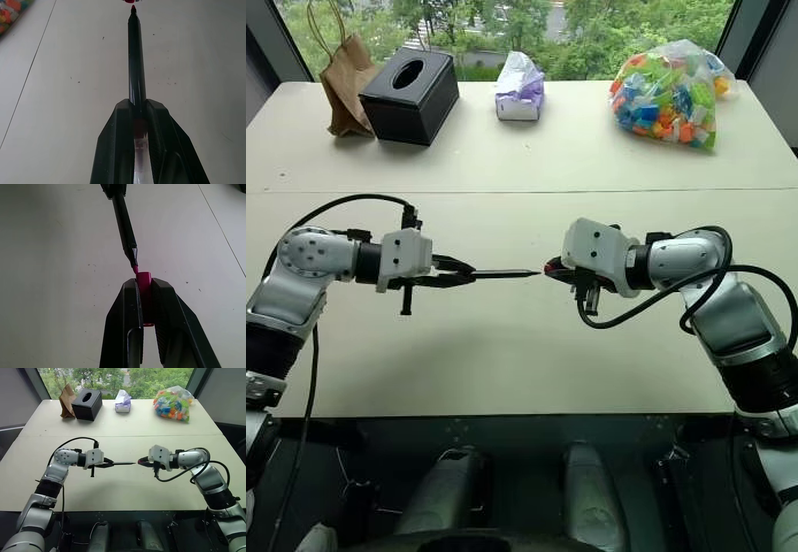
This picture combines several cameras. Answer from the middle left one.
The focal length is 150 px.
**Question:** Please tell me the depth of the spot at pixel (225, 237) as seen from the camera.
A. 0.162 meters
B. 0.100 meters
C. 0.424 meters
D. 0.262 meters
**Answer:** D

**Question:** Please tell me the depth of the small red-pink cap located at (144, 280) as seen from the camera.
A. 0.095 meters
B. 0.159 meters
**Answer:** A

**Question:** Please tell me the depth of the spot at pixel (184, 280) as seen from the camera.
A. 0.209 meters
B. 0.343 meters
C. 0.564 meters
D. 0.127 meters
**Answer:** A

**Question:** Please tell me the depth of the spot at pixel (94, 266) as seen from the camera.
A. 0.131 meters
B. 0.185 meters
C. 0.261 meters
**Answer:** B

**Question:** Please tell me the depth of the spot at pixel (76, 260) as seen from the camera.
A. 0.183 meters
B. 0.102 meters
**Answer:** A

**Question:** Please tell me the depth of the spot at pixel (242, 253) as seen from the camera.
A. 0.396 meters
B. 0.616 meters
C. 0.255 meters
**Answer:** C

